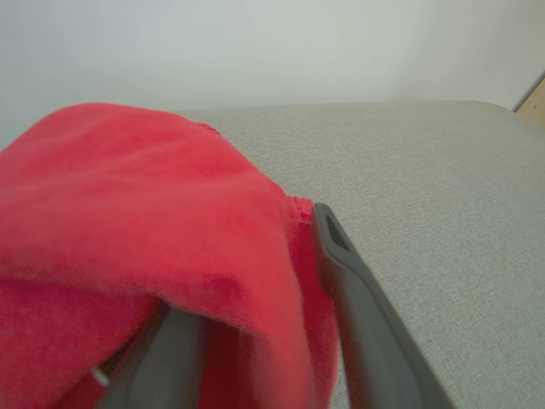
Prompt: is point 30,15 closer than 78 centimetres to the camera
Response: yes

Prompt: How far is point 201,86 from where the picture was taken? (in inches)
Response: 24.8 inches

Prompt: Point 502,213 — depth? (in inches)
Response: 13.5 inches

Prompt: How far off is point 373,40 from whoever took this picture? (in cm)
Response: 67.6 centimetres

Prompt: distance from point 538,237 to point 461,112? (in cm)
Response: 31.5 centimetres

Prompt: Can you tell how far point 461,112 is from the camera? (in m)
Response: 0.552 metres

